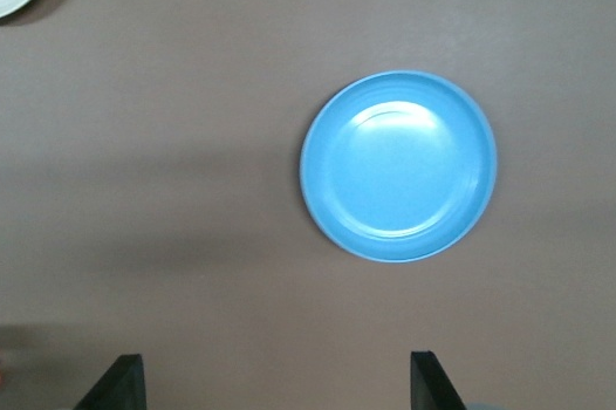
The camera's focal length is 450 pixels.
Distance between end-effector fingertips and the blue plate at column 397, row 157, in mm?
344 mm
